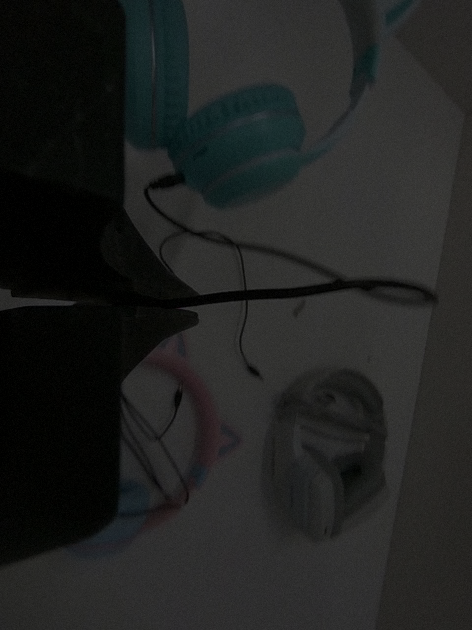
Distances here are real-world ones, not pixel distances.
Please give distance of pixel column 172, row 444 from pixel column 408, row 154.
Between pixel column 172, row 444 and pixel column 408, row 154, the distance is 638 millimetres.
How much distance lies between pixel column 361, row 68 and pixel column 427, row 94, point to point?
In the real scene, pixel column 361, row 68 and pixel column 427, row 94 are separated by 601 millimetres, point to point.
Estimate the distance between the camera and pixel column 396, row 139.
The camera sees pixel column 396, row 139 at a depth of 675 millimetres.
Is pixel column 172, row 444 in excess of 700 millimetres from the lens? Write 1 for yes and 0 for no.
0
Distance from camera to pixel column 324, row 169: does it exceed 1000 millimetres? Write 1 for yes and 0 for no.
0
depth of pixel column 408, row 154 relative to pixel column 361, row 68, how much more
How much farther pixel column 408, row 154 is than pixel column 361, row 68 from the camera: 430 millimetres.
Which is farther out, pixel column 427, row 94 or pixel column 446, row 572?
Measured from the camera, the farther of pixel column 427, row 94 and pixel column 446, row 572 is pixel column 427, row 94.
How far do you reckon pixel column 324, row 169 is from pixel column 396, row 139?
The real-world distance between pixel column 324, row 169 and pixel column 396, row 139 is approximately 198 millimetres.
